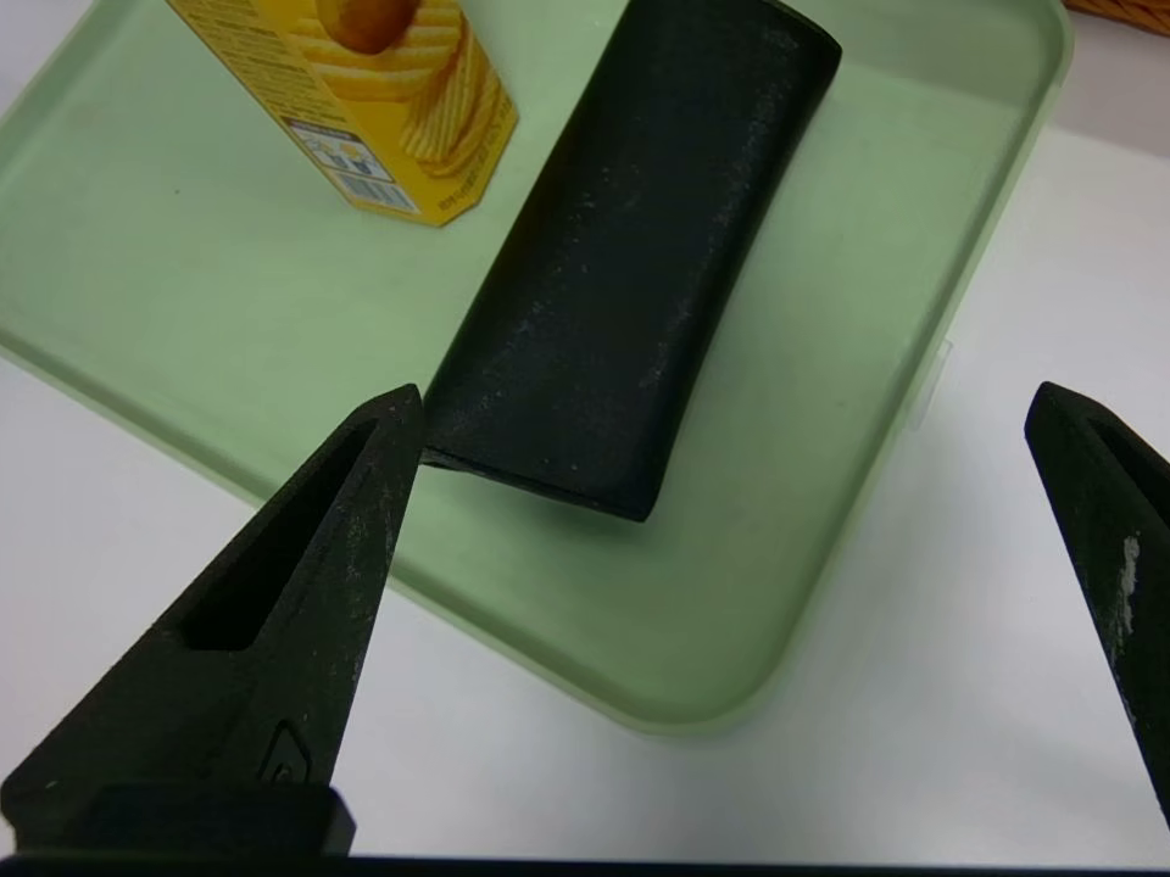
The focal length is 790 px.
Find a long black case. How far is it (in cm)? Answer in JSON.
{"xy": [630, 256], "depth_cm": 22.2}
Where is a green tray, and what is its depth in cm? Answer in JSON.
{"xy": [173, 306], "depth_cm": 29.3}
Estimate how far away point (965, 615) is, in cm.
21.2
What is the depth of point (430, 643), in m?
0.236
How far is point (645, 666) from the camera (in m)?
0.222
